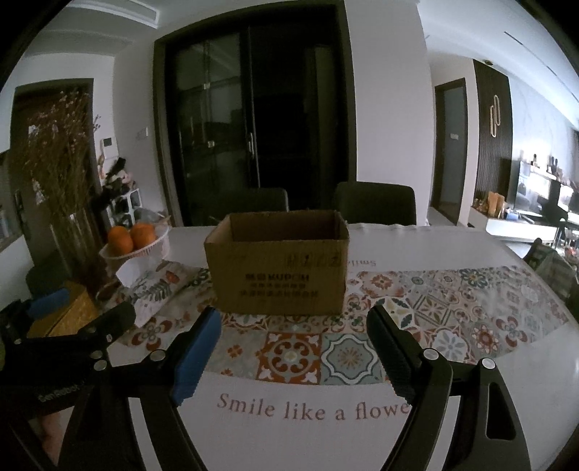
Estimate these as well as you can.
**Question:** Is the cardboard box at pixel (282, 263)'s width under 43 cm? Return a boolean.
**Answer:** True

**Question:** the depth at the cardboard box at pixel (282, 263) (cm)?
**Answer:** 34.2 cm

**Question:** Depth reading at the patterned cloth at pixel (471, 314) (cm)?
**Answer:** 33.3 cm

